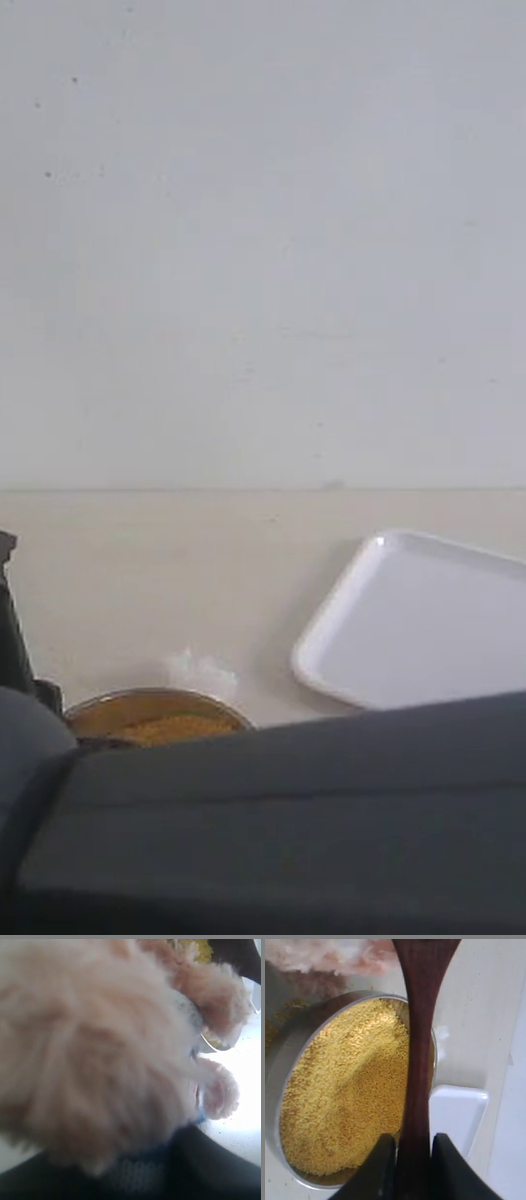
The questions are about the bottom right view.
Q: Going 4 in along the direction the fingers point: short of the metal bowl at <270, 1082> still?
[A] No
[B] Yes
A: [A]
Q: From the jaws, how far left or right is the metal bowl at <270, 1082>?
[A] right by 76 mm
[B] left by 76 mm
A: [B]
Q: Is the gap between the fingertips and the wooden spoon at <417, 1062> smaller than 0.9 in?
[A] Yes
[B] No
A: [B]
